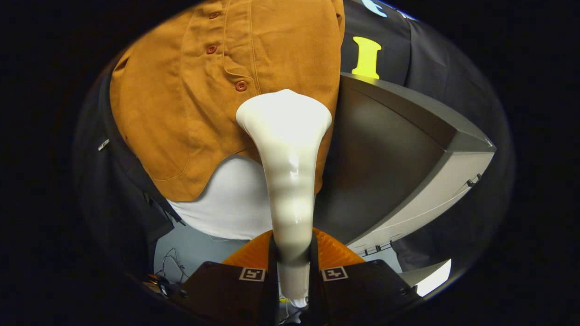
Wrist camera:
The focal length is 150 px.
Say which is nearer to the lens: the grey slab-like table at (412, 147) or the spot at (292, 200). the grey slab-like table at (412, 147)
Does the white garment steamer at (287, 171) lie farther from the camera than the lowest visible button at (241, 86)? no
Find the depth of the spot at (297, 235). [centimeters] 10.3 centimeters
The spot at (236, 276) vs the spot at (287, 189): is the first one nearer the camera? yes
